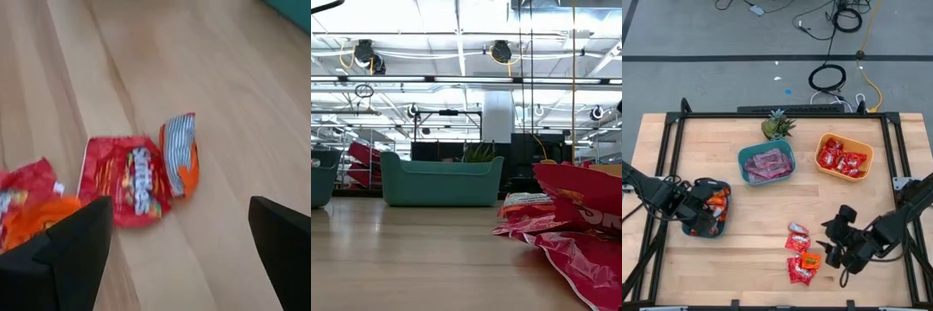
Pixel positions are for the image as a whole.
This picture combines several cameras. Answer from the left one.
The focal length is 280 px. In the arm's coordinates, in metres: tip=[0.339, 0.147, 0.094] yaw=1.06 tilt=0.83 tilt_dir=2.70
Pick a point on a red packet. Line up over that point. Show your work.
Red packet: pixel (130, 190)
Spot straight below the gripper: (184, 246)
Offset right in the picture ≈ -0.038 m
Offset up in the picture ≈ 0.037 m
Picture right, in the arm's axes = (cos(yaw), sin(yaw)) = (cos(1.06), sin(1.06)) = (0.489, 0.872)
Picture up, in the arm's axes = (-sin(yaw), cos(yaw)) = (-0.872, 0.489)
Move = offset right · picture right + offset up · picture up = -0.038 · (0.489, 0.872) + 0.037 · (-0.872, 0.489) = (-0.051, -0.015) m
Goal = tip + move = (0.339, 0.147) + (-0.051, -0.015) = (0.288, 0.132) m
Length of the move = √((-0.051)² + (-0.015)²) = 0.053 m
Lined up to begin with (within 0.02 m)? 0.053 ≥ 0.02, so no
